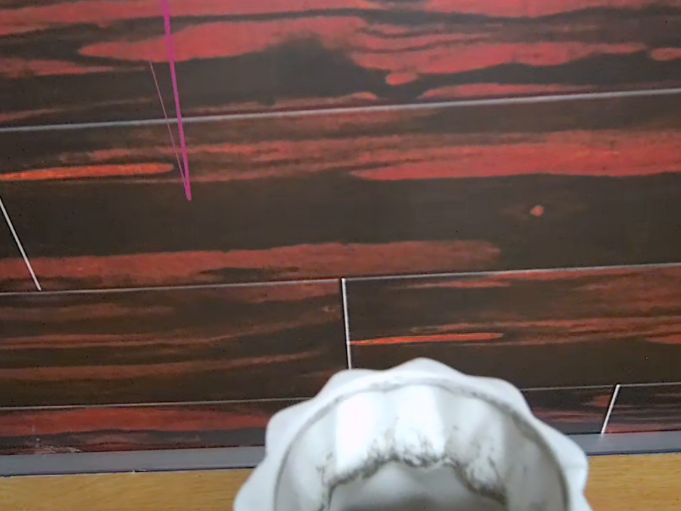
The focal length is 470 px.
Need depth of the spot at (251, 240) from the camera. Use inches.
12.4 in
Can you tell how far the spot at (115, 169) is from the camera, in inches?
11.5 in
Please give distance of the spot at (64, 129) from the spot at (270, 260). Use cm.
14.1 cm
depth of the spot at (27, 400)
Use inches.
15.4 in
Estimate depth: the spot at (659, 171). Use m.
0.292 m
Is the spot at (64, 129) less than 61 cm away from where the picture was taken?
yes
